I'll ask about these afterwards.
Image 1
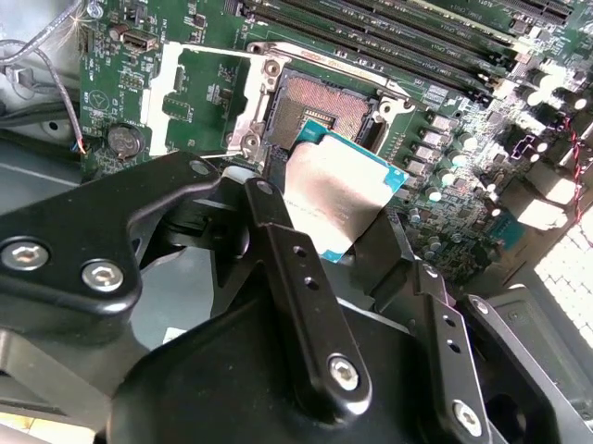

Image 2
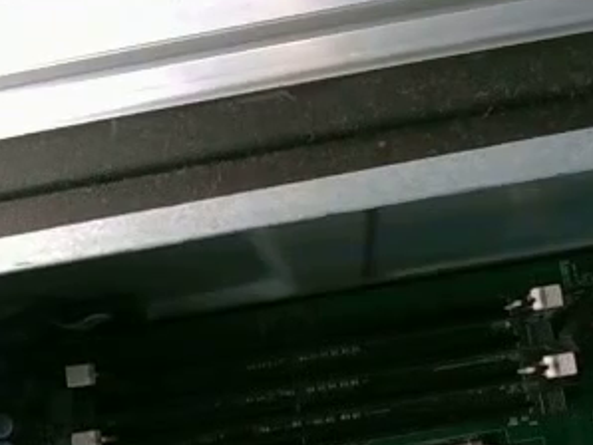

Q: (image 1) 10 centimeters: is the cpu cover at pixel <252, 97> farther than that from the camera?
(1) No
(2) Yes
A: 2
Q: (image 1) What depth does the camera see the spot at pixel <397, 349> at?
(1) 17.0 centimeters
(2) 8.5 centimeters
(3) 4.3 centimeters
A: 2
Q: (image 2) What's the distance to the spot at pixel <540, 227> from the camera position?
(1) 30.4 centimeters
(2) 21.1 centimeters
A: 2
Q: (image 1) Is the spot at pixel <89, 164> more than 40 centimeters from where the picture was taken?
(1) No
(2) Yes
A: 1
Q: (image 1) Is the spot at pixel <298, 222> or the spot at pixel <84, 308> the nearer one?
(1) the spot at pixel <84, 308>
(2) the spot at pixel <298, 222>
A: 1
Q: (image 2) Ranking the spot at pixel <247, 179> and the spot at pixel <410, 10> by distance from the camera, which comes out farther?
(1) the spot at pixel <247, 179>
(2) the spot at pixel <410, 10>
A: 2
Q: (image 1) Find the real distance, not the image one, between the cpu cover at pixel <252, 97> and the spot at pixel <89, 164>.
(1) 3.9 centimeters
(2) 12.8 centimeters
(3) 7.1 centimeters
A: 2
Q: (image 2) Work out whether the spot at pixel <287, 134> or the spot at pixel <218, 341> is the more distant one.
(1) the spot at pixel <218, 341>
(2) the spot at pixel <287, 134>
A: 1
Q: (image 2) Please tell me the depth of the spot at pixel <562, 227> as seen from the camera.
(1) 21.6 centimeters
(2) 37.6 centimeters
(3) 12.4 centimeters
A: 1
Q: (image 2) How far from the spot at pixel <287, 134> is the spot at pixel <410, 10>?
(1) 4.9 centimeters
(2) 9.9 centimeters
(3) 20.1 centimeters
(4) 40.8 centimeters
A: 3
